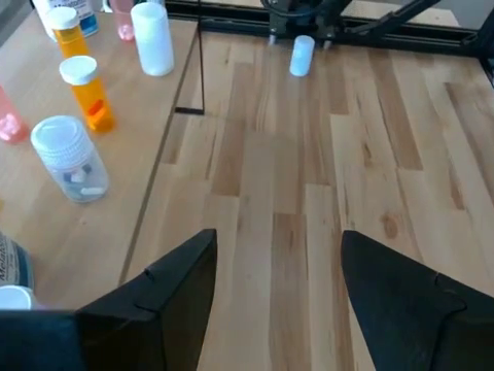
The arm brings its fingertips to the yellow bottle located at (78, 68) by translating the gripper 5.8 in to the left, 2.2 in up and 6.9 in forward.
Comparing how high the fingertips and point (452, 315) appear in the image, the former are higher.
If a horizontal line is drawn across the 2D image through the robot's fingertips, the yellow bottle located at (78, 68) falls above it.
